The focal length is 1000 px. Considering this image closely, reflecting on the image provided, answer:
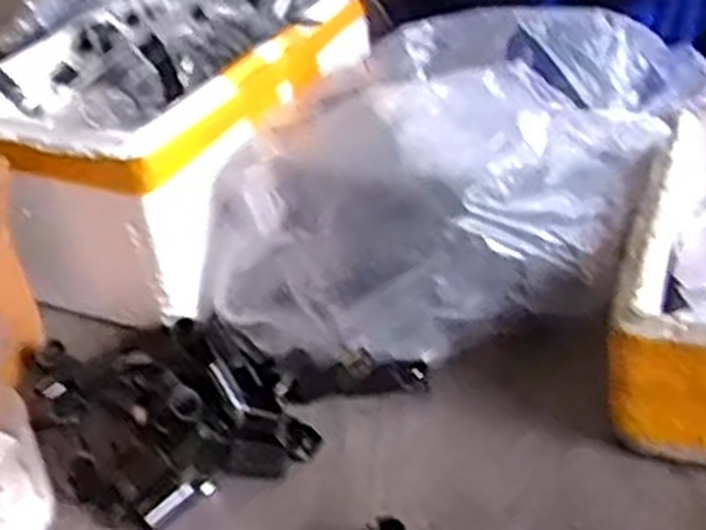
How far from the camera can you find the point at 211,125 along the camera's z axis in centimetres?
72.9

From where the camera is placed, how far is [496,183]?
0.644m

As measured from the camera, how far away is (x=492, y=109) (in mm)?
674

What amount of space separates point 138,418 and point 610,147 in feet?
1.221

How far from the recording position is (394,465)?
0.625 meters

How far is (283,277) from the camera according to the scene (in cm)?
68.8

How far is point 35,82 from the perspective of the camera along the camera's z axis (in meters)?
0.846

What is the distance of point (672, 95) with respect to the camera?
78.8 centimetres

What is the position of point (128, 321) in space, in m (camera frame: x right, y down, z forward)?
(-0.171, 0.043, 0.765)

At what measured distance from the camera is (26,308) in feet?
2.430

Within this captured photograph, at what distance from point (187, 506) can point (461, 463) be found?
170mm

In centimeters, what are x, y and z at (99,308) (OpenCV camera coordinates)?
(-19.5, 3.3, 77.2)

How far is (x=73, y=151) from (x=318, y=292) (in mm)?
194

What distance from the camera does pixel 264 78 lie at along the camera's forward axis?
787 millimetres

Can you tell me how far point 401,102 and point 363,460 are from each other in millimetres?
232

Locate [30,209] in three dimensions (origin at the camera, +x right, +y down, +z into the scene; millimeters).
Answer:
(-240, -42, 747)

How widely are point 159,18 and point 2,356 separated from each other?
0.317 meters
